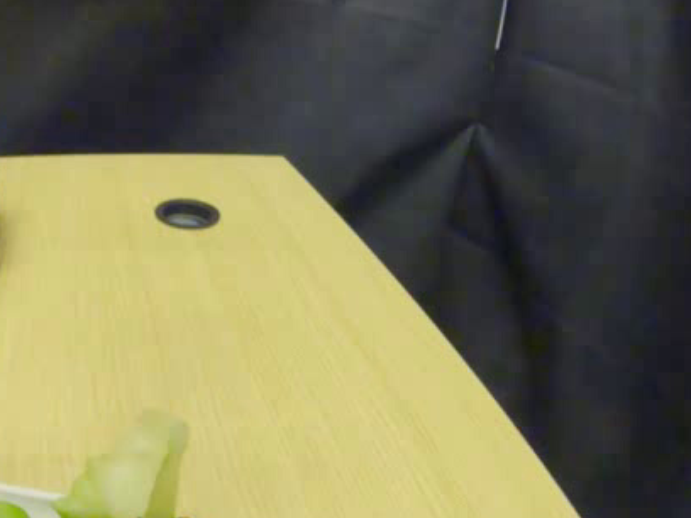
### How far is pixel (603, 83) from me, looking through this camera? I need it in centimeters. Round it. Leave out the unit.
62

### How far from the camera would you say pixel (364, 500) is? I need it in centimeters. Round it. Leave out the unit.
25

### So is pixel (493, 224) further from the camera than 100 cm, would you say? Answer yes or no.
no

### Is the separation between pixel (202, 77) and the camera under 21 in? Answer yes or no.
no

